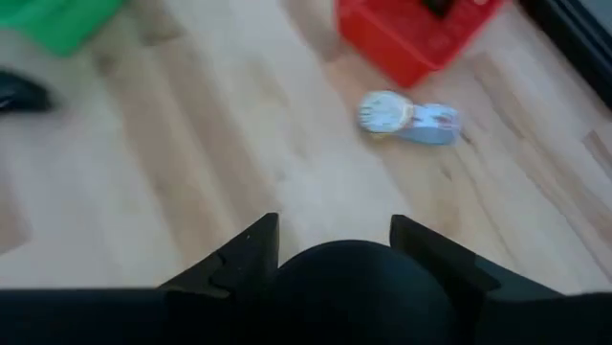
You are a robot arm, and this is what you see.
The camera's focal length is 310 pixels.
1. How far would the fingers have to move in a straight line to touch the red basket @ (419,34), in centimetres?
Distance is 26.2 cm.
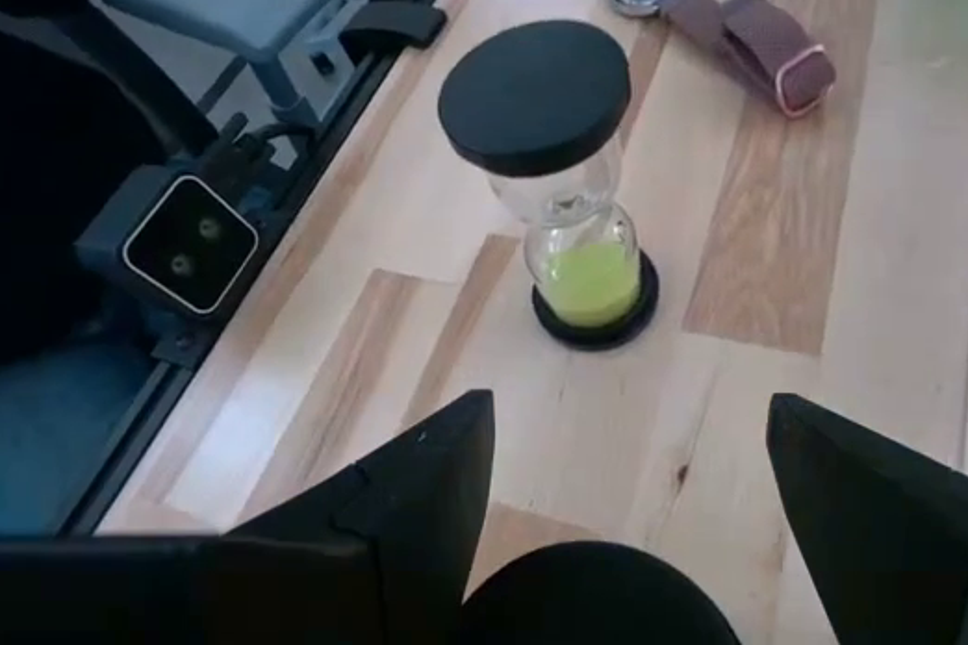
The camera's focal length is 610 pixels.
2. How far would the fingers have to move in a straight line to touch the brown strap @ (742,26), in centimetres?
Distance is 20.1 cm.
